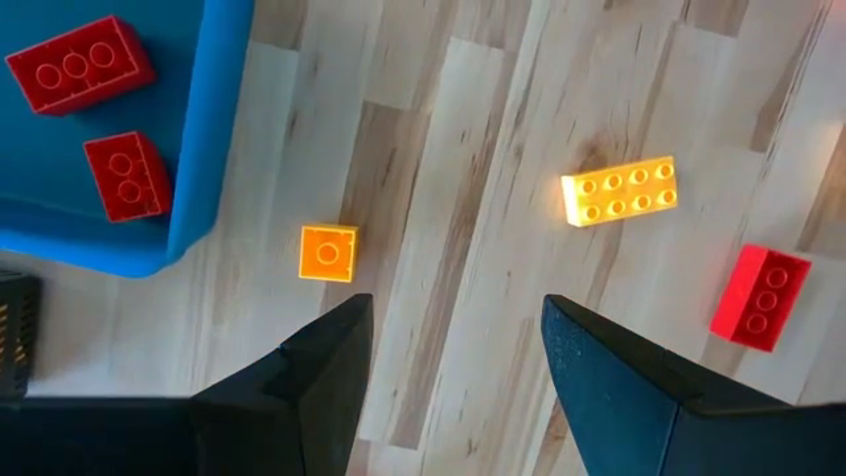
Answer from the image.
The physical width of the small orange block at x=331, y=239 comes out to 3.3cm.
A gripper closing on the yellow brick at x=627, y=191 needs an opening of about 3.1cm.
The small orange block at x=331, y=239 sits 26.3cm from the camera.
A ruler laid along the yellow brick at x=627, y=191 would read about 6.7cm.
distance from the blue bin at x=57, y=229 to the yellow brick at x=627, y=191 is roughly 33.6cm
